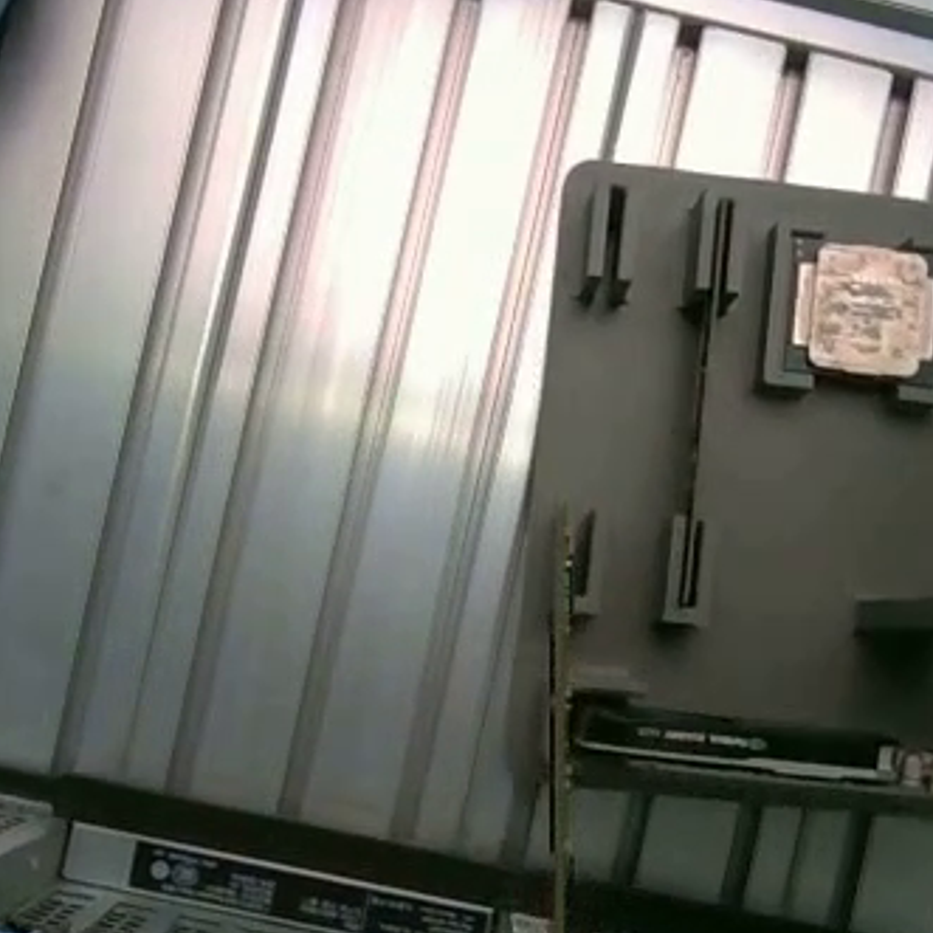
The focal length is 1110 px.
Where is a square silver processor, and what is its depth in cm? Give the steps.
Pixel: (866, 303)
Opposite edges: (866, 246), (866, 376)
Size in the image = 376 - 246 = 130 px
Real size ≈ 4.4 cm
Distance from the camera = focal length × real size / size in the image = 1110 × 4.4 / 130 = 37.6 cm
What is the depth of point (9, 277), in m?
0.383
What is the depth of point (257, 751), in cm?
38.4
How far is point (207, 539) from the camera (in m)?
0.386
